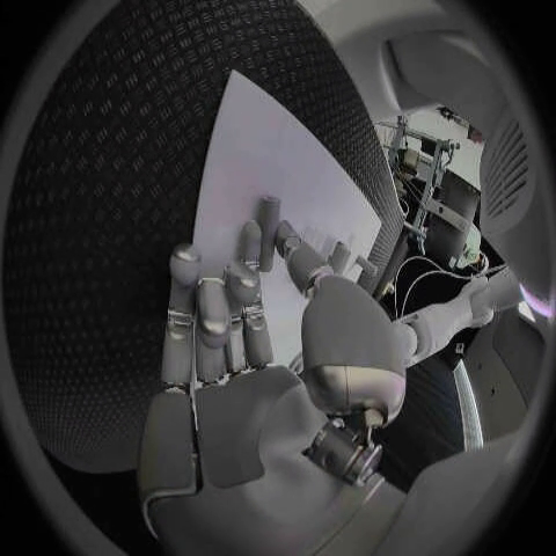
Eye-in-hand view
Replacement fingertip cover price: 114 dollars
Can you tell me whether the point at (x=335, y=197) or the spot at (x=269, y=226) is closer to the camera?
the spot at (x=269, y=226)
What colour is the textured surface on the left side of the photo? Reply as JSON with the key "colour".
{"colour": "black"}
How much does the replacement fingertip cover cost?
114 dollars
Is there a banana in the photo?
No, there isn't one.
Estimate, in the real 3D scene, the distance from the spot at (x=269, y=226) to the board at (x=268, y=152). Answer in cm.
approx. 4.6 cm
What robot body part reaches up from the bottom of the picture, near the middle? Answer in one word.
Hand
